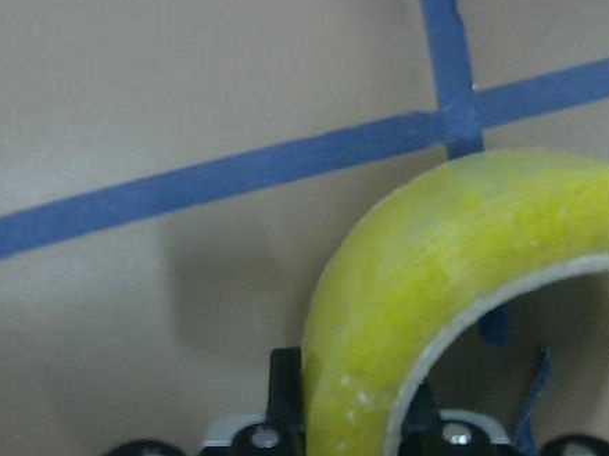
<question>how far away is the spot at (x=568, y=266) from the camera in this shot
Report lengths in centimetres. A rough figure will do.</question>
<answer>About 11 centimeters</answer>
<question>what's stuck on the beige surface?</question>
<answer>strips of blue tape</answer>
<question>In the actual world, the tape at pixel (x=454, y=265) is how far from the spot at (x=562, y=312)? Report lengths in centimetres. A rough figure will do.</question>
<answer>About 8 centimeters</answer>
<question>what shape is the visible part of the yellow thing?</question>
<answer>a curved arc</answer>
<question>What distance is the spot at (x=562, y=312) from the camera at? Report lengths in centimetres. A rough figure will do.</question>
<answer>About 18 centimeters</answer>
<question>Say the depth of the tape at pixel (x=454, y=265). Report lengths in centimetres. A rough figure will do.</question>
<answer>About 11 centimeters</answer>
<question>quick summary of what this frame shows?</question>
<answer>A curved yellow object with a pale edge sits at the gripper, above a beige surface marked with crossing strips of blue tape.</answer>
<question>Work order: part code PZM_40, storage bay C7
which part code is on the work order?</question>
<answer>The part code is PZM_40.</answer>
